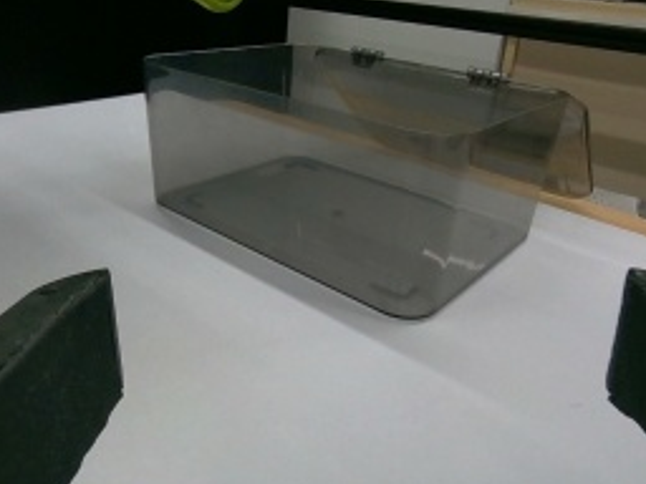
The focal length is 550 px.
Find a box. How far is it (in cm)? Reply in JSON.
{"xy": [357, 160], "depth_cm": 26.1}
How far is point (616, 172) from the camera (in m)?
1.376
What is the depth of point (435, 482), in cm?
19.3
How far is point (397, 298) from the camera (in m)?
0.276
